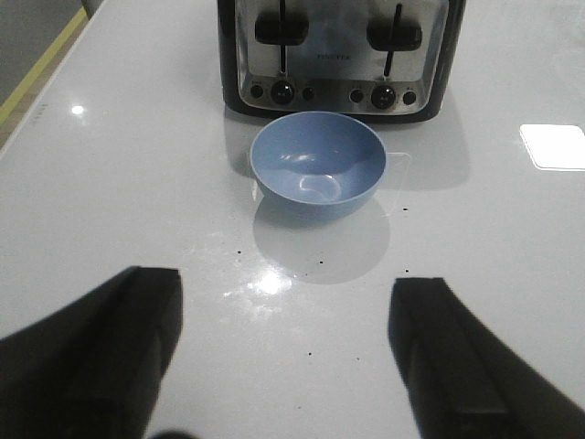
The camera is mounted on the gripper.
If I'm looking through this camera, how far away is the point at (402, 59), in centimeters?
49 centimeters
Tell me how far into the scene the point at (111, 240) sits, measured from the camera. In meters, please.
0.44 meters
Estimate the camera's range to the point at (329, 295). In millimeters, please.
395 millimeters
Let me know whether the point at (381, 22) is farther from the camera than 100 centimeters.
no
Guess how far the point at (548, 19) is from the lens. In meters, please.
0.75 meters
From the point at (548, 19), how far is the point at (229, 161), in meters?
0.61 meters
